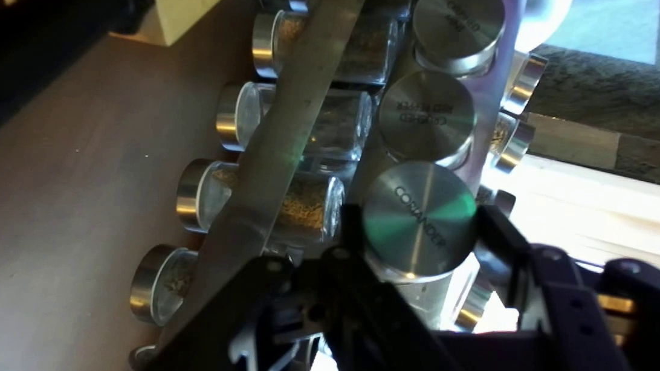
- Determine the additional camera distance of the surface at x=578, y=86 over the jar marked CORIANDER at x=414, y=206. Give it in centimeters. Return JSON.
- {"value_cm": 28.2}
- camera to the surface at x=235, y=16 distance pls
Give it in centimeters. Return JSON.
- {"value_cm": 42.0}
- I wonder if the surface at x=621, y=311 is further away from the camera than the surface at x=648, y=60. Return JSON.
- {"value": false}
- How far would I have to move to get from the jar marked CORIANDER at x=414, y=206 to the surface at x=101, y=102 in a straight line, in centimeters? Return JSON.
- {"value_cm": 23.0}
